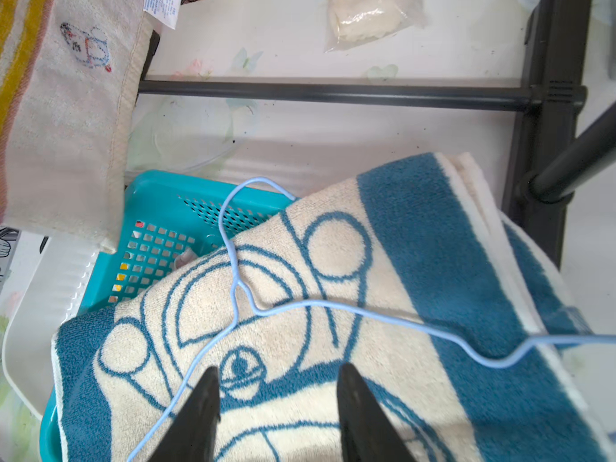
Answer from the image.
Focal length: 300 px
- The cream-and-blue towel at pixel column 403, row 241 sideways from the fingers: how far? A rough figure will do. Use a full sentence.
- Lining my fingers up with the cream-and-blue towel at pixel column 403, row 241 takes a sideways move of 71mm to the right.
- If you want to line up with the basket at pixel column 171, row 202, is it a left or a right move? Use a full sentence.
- From the hand's current position, the basket is to the left.
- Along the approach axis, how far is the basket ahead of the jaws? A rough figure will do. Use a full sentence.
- The forward distance from the fingertips along the approach axis to the basket is 227mm.
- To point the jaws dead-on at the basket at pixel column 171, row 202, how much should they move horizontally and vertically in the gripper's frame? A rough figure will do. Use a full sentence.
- The in-plane displacement from the gripper axis to the basket at pixel column 171, row 202 amounts to 117mm to the left and 53mm down.
